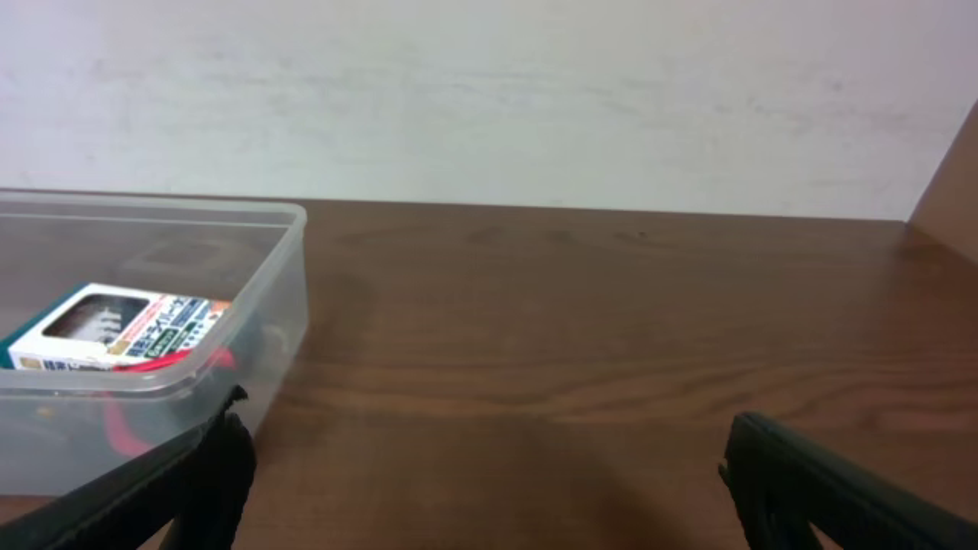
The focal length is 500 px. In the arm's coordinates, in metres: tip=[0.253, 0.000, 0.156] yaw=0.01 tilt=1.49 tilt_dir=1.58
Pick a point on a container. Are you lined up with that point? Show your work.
Container: pixel (211, 249)
Spot straight below the gripper: below the image
Error right in the image ≈ -0.206 m
Error up in the image ≈ 0.263 m
Image right, in the arm's axes = (cos(yaw), sin(yaw)) = (cos(0.01), sin(0.01)) = (1.000, 0.010)
Image up, in the arm's axes = (-sin(yaw), cos(yaw)) = (-0.010, 1.000)
Move = error right · image right + error up · image up = -0.206 · (1.000, 0.010) + 0.263 · (-0.010, 1.000) = (-0.209, 0.261) m
Target = tip + move = (0.253, 0.000) + (-0.209, 0.261) = (0.044, 0.261) m
Distance to move = √((-0.209)² + 0.261²) = 0.334 m
Lined up (within 0.02 m)? 0.334 ≥ 0.02, so no
